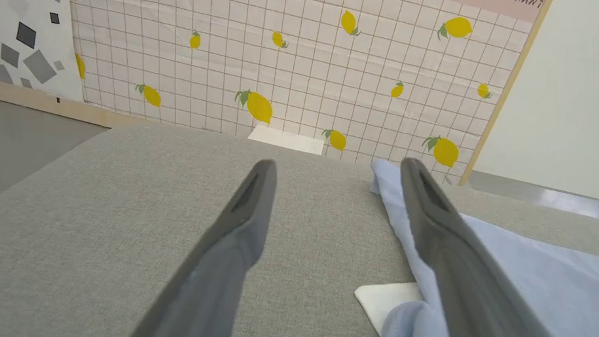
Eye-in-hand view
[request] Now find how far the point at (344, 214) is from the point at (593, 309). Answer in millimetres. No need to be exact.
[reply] ~264 millimeters.
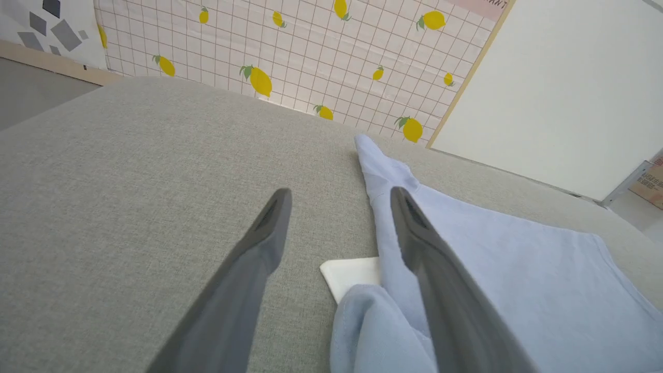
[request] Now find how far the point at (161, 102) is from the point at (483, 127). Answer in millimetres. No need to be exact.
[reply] ~1237 millimeters.
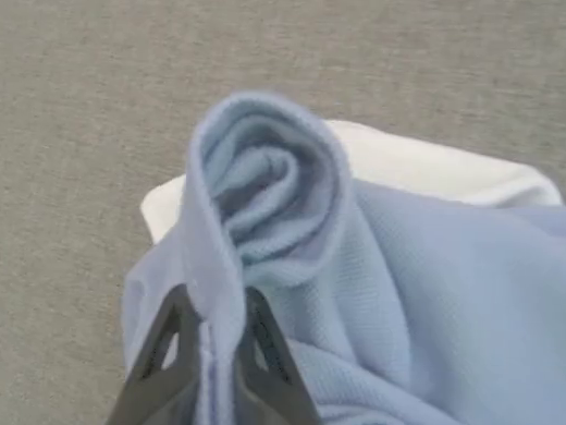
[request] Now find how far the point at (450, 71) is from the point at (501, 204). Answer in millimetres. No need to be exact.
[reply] ~49 millimeters.
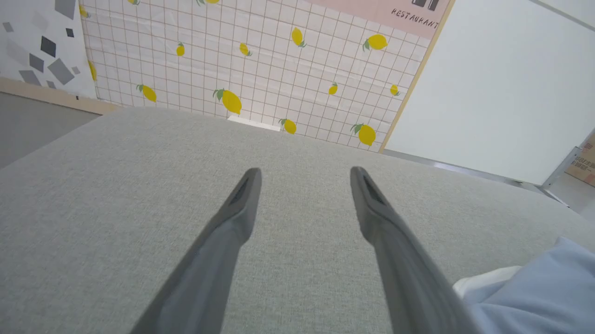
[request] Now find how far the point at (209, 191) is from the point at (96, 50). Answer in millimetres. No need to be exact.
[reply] ~1005 millimeters.
